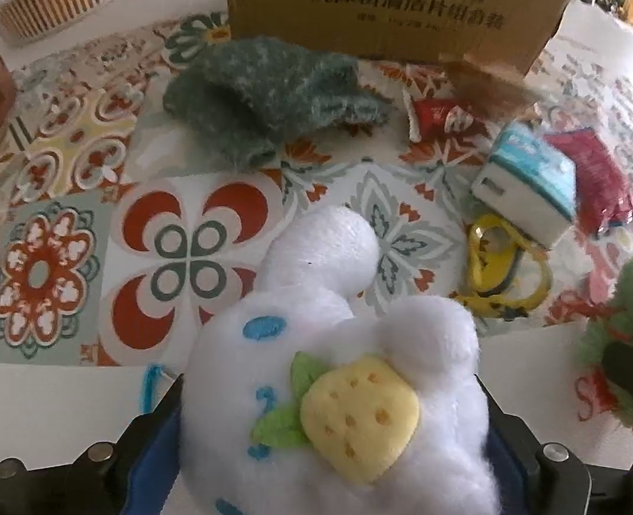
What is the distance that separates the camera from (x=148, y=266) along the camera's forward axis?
0.164 metres

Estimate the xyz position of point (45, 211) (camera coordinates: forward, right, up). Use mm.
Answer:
(175, -164, 31)

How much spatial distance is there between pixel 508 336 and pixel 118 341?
0.187 meters

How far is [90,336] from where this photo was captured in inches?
5.81

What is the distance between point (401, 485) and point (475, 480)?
1.6 cm

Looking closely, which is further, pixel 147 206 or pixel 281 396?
pixel 147 206

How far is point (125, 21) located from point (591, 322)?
0.440m

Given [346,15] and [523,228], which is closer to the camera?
[523,228]

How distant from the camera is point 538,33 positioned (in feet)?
0.636

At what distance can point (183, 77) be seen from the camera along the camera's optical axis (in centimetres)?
18.8

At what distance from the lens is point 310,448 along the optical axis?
2.83 inches

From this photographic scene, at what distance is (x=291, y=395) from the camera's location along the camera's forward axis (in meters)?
0.077

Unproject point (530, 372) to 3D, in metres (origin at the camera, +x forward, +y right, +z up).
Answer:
(0.150, 0.106, -0.055)

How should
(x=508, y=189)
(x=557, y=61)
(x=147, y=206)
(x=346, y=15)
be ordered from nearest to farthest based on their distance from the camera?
(x=508, y=189) → (x=147, y=206) → (x=346, y=15) → (x=557, y=61)

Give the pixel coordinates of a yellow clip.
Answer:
(503, 271)

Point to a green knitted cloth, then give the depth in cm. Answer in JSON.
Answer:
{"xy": [267, 99], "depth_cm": 16.6}

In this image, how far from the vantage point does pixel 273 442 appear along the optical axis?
73 millimetres

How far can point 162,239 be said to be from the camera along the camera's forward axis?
0.559 ft

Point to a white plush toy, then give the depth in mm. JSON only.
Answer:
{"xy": [332, 413], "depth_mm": 70}

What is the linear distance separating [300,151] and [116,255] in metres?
0.113
